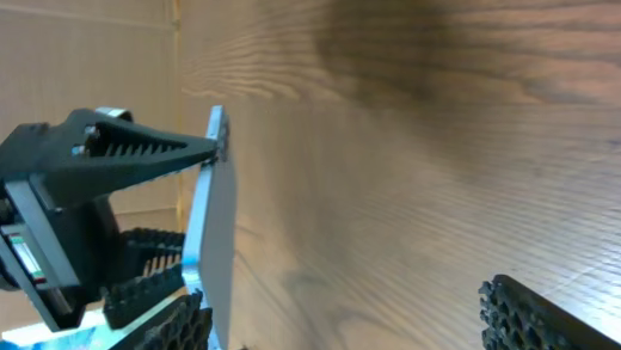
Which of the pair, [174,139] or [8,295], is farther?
[8,295]

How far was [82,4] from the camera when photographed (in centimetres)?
72.0

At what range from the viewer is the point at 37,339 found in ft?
2.604

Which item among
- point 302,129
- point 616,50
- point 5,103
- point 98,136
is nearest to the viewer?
point 616,50

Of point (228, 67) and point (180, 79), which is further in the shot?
point (180, 79)

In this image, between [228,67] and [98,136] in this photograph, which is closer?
[98,136]

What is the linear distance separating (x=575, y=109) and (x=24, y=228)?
26.1 cm

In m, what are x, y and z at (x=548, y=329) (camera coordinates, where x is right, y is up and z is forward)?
(0.043, -0.028, 0.067)

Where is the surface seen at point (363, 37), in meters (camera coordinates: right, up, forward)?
(0.043, 0.111, 0.312)

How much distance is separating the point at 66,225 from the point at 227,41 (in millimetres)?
436

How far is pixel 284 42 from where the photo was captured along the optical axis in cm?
42.5

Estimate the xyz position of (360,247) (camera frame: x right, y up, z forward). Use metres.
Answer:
(0.043, -0.063, 0.334)

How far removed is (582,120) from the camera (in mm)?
178

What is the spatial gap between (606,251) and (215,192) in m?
0.189

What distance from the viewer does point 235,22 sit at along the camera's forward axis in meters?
0.538

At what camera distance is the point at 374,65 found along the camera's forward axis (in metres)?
0.303

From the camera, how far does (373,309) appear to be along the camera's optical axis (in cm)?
32.6

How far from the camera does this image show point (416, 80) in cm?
26.7

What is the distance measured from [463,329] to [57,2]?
81.7 cm

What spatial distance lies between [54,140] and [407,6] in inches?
9.04

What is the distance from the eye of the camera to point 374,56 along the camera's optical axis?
0.990 ft

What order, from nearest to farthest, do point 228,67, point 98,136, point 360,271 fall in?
point 98,136 < point 360,271 < point 228,67

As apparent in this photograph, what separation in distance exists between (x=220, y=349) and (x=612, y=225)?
0.190 metres
